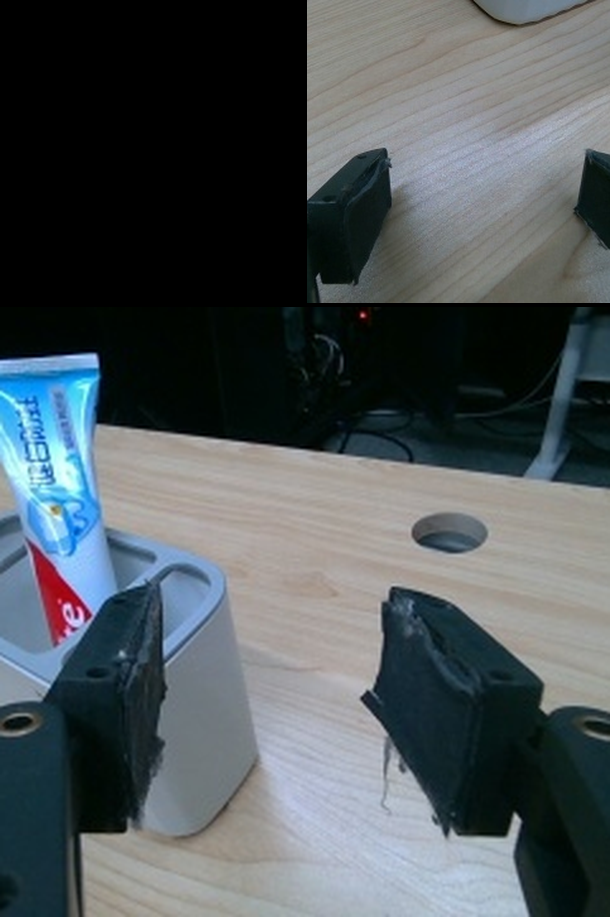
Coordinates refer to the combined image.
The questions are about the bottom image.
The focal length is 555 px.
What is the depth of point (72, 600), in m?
0.232
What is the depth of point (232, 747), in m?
0.249
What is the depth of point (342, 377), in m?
1.813
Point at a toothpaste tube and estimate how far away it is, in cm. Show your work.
Position in the image: (47, 486)
Opposite edges: (26, 359), (47, 622)
Size in pixels = sqrt((47 - 26)**2 + (622 - 359)**2) = 264 px
True size ~ 11.3 cm
Distance from the camera = focal length * true size / size in pixels = 555 * 11.3 / 264 = 23.8 cm
